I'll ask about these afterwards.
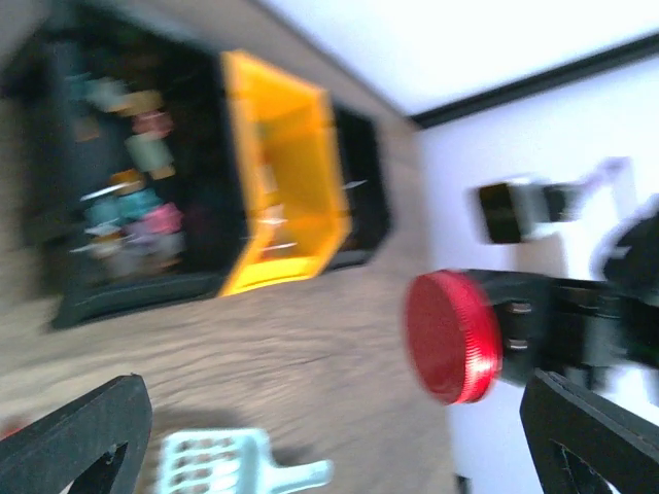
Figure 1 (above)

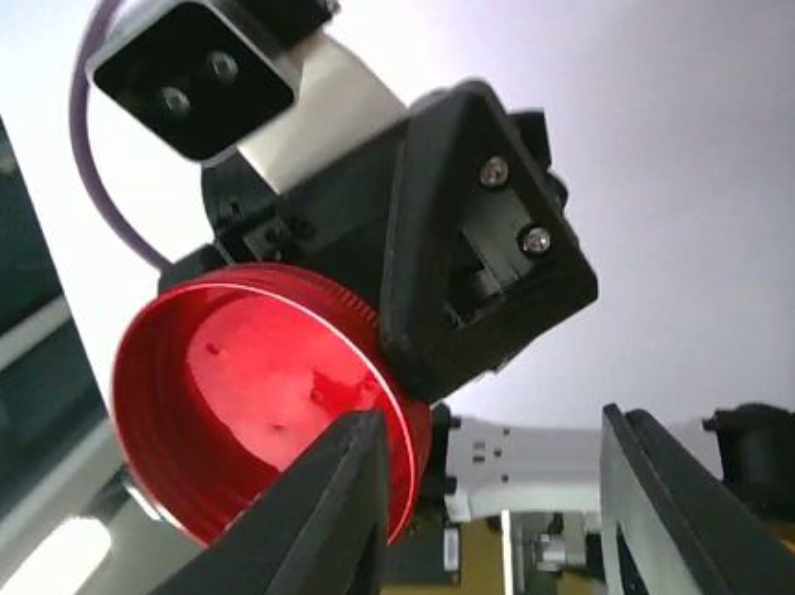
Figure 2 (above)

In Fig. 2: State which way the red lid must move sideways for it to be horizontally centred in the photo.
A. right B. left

A

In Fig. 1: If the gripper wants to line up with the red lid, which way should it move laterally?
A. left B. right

B

